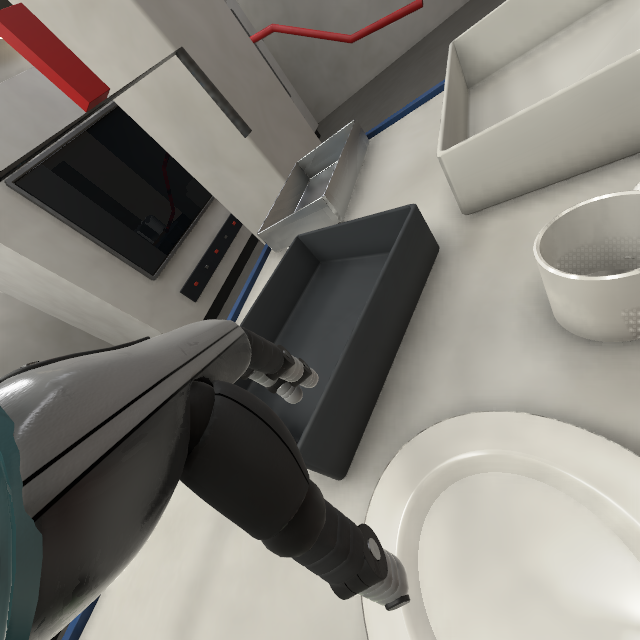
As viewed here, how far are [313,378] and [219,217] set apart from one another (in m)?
3.831

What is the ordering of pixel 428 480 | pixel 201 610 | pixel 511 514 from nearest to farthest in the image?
pixel 511 514, pixel 428 480, pixel 201 610

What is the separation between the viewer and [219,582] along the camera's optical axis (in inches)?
14.20

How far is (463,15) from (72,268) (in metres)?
5.642

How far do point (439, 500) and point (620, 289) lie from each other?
0.217m

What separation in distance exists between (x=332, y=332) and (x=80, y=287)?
9.381 ft

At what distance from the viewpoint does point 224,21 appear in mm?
1676

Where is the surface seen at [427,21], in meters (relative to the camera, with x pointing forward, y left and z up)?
(4.367, -1.634, 4.537)

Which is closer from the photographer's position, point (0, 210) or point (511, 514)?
point (511, 514)

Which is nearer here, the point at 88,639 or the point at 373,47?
the point at 88,639

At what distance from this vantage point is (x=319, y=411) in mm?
296

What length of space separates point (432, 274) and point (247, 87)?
77.37 inches

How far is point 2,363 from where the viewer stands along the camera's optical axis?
144.44 inches

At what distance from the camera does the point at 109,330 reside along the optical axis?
3302 millimetres

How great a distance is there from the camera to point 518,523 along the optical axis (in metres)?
0.219

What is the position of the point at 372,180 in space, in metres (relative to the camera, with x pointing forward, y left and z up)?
(0.728, -0.133, 0.354)

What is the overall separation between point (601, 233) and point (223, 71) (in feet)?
6.735

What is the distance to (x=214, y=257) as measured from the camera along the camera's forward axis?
3.399 meters

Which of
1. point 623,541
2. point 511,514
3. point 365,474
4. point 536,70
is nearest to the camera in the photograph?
point 623,541

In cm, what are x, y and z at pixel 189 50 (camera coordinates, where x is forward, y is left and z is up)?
(146.6, 66.6, 137.5)

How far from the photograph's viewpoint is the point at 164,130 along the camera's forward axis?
1782mm

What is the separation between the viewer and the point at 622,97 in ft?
0.955

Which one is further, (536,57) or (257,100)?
(257,100)
